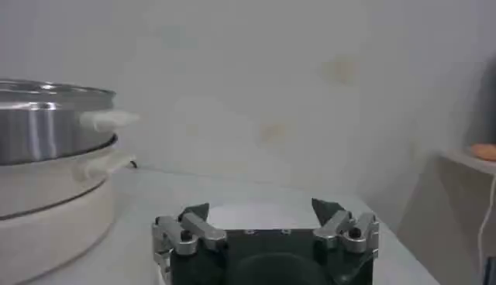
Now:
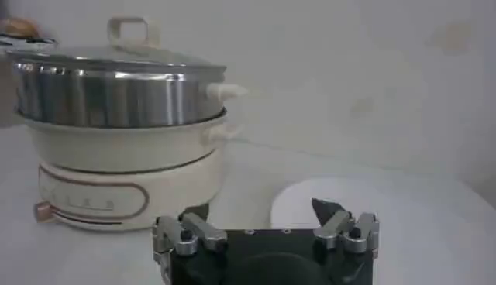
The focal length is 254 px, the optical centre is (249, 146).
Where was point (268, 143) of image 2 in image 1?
[185, 171]
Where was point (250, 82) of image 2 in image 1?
[165, 108]
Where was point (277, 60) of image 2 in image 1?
[192, 87]
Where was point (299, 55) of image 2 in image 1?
[213, 83]
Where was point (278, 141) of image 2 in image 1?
[196, 168]
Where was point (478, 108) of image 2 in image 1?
[367, 135]
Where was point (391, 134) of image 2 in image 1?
[301, 158]
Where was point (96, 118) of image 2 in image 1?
out of view
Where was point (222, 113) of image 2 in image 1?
[111, 142]
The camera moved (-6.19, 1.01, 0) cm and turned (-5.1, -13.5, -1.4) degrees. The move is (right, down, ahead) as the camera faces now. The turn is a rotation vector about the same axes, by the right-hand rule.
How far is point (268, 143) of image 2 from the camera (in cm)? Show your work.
In image 1: (185, 171)
Lens distortion: small
Corrected for the turn = (185, 171) rotated by (5.1, 13.5, 1.4) degrees = (246, 147)
Shift in x = 246 - 268 = -22 px
Pixels from centre = 246 - 249 = -3 px
Depth = (focal length × move right - pixels from centre × move ahead) / shift = (254 × (-6.19) - (-3) × 0) / (-22) = (-1572.26 - 0) / (-22) = -1572.26 / (-22) = 71.5 cm
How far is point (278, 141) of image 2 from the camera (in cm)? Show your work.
In image 1: (196, 168)
Lens distortion: small
Corrected for the turn = (196, 168) rotated by (5.1, 13.5, 1.4) degrees = (256, 144)
Shift in x = 256 - 278 = -22 px
Pixels from centre = 256 - 249 = 7 px
Depth = (focal length × move right - pixels from centre × move ahead) / shift = (254 × (-6.19) - 7 × 0) / (-22) = (-1572.26 - 0) / (-22) = -1572.26 / (-22) = 71.5 cm
